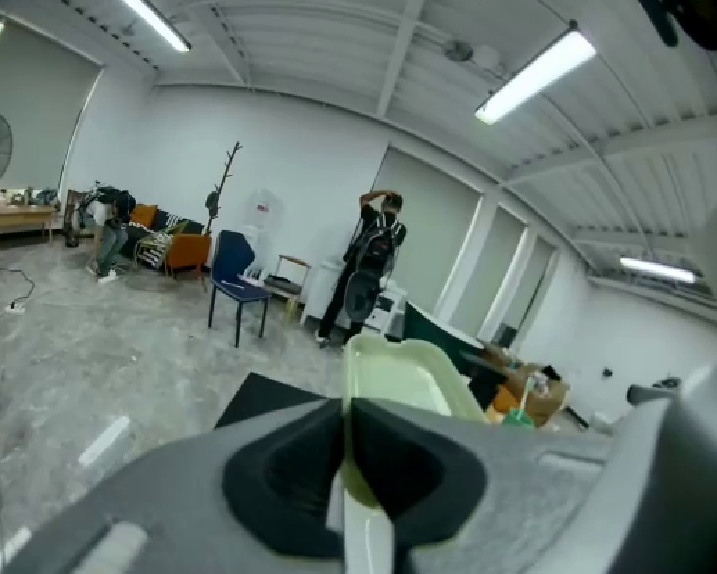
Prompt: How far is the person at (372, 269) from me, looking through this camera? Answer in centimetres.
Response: Close to 186.9 centimetres.

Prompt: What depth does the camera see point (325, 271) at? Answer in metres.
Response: About 2.155 metres.

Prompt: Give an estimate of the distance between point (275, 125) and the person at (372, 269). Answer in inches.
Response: About 92.5 inches.

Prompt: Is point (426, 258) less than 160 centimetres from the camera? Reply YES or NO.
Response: NO

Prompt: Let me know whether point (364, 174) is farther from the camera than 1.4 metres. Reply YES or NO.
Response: YES

